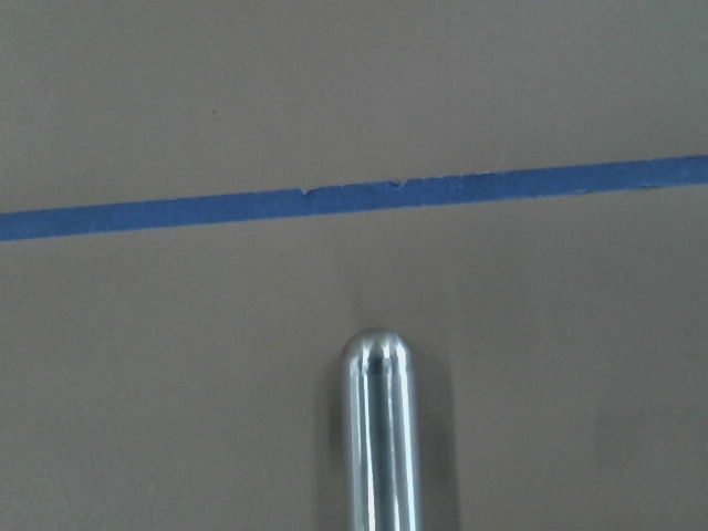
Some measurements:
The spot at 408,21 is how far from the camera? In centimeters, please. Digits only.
18.0
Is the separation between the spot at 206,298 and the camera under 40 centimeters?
yes
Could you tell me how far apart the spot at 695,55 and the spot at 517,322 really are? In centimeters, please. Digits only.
11.2
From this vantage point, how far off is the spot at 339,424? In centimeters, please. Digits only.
17.8
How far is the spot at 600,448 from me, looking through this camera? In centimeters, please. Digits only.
17.7
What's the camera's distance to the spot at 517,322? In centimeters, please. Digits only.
17.8
